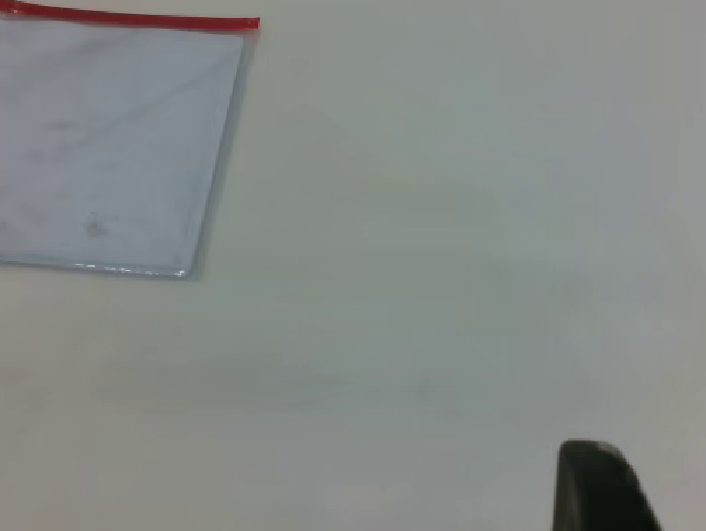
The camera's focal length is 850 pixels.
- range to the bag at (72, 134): 598 mm
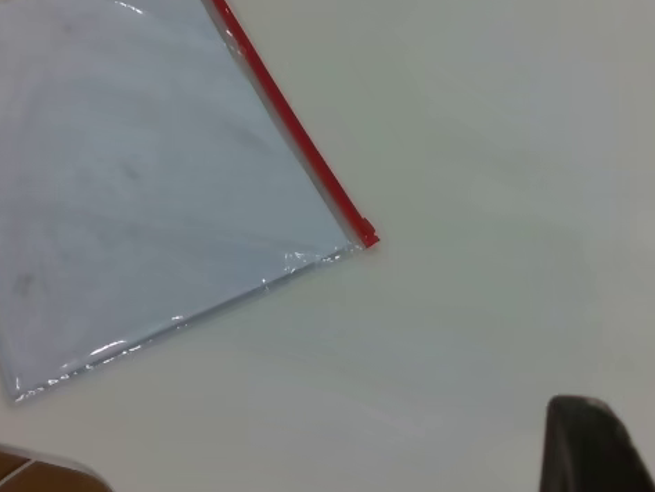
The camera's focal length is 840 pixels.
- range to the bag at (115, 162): 560 mm
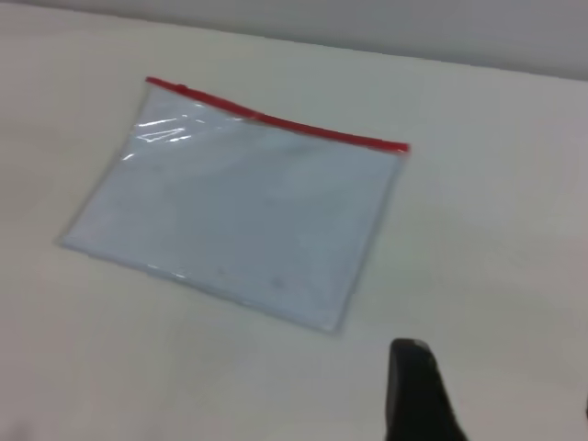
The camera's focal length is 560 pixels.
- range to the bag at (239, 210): 582 mm
